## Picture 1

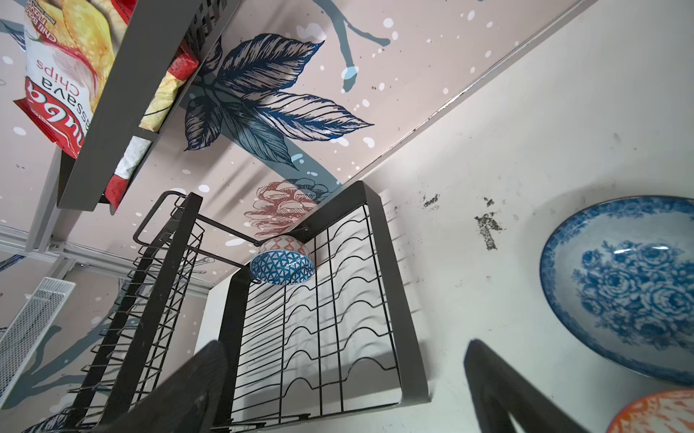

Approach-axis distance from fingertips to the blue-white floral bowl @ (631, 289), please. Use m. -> 0.087 metres
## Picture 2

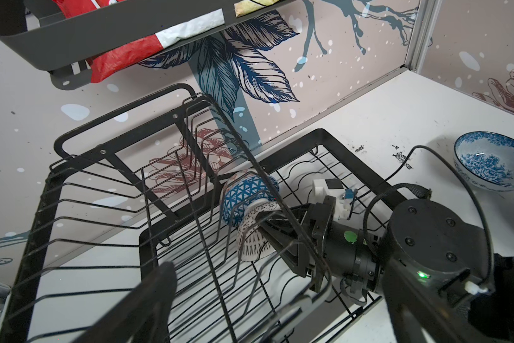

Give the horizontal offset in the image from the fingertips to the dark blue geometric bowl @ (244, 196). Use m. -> 0.051 metres to the left
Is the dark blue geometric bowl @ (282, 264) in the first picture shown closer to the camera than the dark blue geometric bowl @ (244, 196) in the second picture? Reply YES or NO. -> NO
